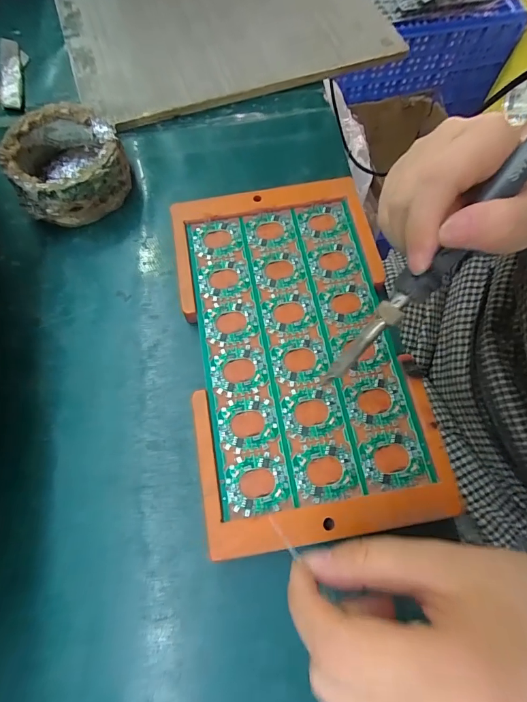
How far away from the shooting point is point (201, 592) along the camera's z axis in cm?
21.1

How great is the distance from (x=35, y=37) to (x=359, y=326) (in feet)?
1.40

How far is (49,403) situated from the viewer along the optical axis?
0.25 metres

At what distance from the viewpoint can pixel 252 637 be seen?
0.20 m

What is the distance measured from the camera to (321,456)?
0.745ft

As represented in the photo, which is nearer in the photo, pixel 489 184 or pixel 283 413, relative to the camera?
pixel 489 184

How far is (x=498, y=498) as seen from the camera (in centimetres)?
33.1

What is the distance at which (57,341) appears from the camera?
0.866ft

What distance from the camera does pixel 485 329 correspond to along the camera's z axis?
0.32 metres

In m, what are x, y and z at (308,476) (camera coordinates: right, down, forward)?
(0.026, 0.072, 0.224)

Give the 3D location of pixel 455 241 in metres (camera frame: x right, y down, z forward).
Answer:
(0.085, -0.048, 0.172)

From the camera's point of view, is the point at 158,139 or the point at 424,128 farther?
the point at 424,128

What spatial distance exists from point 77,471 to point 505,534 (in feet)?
1.10

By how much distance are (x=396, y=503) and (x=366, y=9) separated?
1.461 ft

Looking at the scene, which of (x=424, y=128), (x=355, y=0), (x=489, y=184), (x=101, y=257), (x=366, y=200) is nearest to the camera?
(x=489, y=184)

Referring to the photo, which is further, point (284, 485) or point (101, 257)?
point (101, 257)

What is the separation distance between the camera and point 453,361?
13.73 inches

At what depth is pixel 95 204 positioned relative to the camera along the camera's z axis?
0.29 meters

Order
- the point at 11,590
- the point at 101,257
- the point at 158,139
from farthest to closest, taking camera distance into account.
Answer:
1. the point at 158,139
2. the point at 101,257
3. the point at 11,590

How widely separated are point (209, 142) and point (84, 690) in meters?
0.38

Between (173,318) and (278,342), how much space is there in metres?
0.08

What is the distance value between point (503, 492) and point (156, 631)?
0.29m

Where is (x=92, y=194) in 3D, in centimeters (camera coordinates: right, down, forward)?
(-12.4, -11.4, 27.9)
